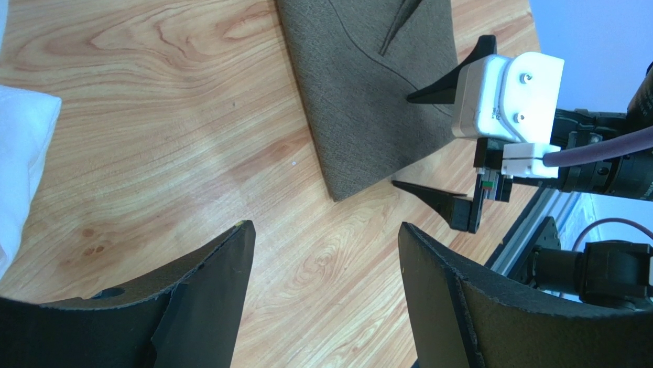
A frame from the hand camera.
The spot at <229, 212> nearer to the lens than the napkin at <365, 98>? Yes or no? yes
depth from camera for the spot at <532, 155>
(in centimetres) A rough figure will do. 19
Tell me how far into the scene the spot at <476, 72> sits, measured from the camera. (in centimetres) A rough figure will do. 21
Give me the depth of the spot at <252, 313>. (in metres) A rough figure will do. 0.25
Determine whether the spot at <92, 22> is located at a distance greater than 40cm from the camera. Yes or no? no
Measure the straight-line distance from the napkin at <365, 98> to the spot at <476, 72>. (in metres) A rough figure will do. 0.12
